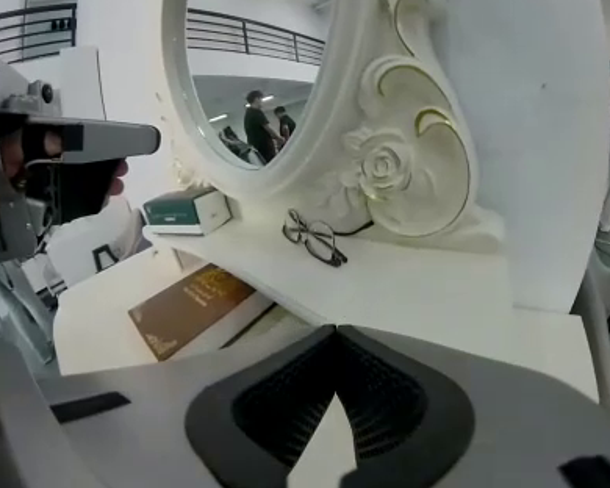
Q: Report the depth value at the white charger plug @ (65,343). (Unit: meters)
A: Not in view
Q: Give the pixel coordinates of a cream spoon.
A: Not visible
Q: Do you have the tabletop in sight?
A: Yes
